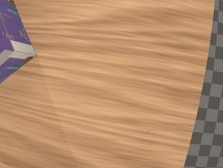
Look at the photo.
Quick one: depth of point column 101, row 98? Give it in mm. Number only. 164
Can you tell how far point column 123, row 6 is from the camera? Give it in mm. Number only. 159
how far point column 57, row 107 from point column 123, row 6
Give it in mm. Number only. 103
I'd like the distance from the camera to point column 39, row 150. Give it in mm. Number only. 174
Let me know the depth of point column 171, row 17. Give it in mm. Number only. 154
